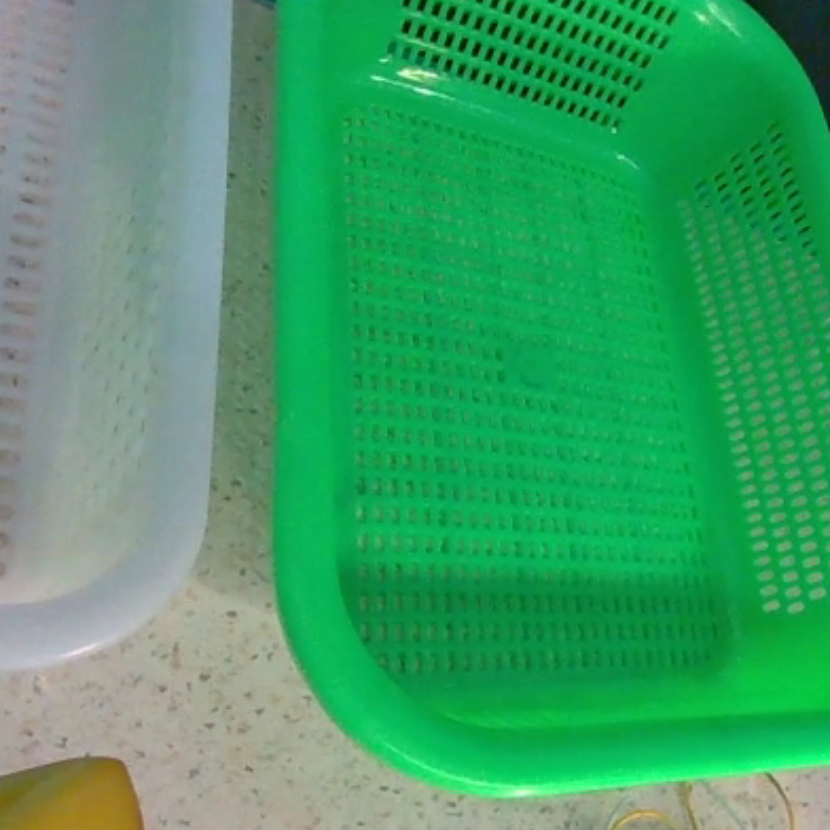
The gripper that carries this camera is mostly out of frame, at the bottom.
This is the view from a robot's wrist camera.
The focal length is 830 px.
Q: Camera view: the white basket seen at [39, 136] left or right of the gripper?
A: left
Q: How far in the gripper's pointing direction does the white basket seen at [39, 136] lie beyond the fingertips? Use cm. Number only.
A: 26.7
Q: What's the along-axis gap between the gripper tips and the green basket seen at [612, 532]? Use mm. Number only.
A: 260
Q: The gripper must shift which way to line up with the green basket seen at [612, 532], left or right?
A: right
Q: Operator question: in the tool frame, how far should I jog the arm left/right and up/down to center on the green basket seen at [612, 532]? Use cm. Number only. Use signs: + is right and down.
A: [3.1, 10.8]
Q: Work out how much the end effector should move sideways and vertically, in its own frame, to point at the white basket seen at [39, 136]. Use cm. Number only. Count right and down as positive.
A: [-19.3, -5.7]
